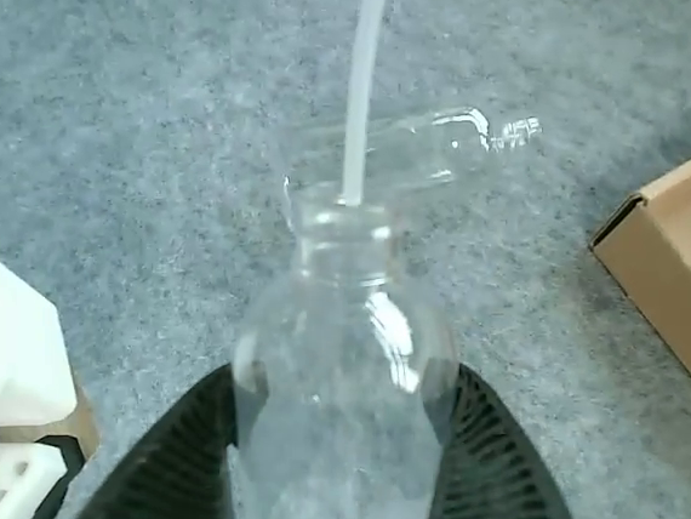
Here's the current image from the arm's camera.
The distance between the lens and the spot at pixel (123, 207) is 232 millimetres.
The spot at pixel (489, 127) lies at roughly 256 millimetres from the camera.
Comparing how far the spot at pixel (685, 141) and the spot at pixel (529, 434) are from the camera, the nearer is the spot at pixel (529, 434).
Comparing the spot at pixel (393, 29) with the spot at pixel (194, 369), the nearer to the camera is the spot at pixel (194, 369).
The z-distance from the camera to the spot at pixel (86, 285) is 217 millimetres.
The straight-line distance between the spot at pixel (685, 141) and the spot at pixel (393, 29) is 151 millimetres.
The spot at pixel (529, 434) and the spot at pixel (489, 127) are 138 millimetres apart.
